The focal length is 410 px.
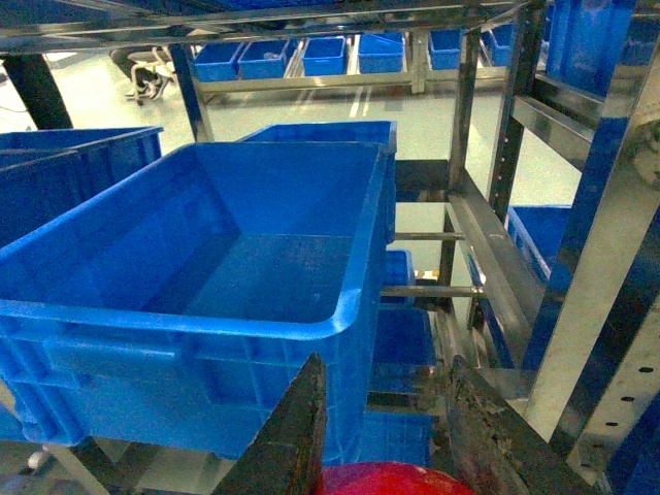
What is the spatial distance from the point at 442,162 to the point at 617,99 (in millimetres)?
793

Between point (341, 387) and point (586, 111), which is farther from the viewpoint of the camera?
point (586, 111)

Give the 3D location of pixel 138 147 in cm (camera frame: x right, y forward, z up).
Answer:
(-48.8, 102.0, 27.6)

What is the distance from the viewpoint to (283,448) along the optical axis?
69 millimetres

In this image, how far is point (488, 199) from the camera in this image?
1019 mm

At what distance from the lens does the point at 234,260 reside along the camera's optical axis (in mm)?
648

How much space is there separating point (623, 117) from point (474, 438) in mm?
255

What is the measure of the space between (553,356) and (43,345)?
1.304ft

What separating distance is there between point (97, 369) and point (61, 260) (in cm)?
18.1

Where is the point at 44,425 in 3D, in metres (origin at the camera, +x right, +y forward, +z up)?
(-0.251, 0.357, -0.144)

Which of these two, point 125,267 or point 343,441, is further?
point 125,267

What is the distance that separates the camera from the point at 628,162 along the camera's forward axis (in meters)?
0.256

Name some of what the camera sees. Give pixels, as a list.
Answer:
- small glossy red block (386, 480)

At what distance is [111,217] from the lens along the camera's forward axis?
47.6cm

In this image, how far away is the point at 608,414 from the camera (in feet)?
1.487

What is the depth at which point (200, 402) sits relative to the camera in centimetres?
30.3

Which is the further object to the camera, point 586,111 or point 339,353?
point 586,111

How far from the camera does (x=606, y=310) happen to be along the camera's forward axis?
32.4 cm
